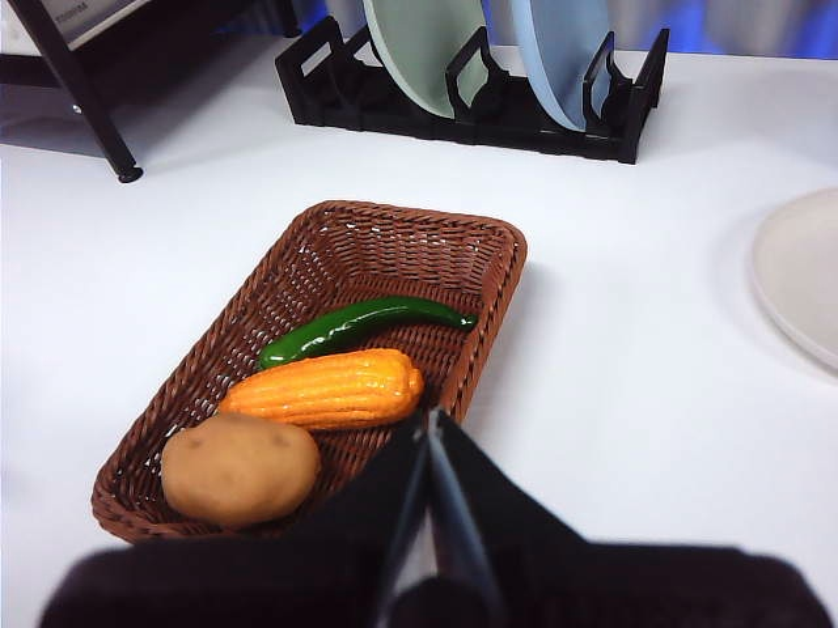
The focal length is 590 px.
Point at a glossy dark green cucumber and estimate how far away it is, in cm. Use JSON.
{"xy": [360, 326], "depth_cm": 42.7}
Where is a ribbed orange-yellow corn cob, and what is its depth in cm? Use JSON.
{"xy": [326, 390], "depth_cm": 36.7}
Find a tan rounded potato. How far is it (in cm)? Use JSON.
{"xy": [240, 467], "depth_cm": 32.4}
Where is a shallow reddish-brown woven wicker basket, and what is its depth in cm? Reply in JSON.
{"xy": [489, 315], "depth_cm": 38.4}
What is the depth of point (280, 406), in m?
0.370
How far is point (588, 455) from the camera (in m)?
0.381
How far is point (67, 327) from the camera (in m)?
0.531
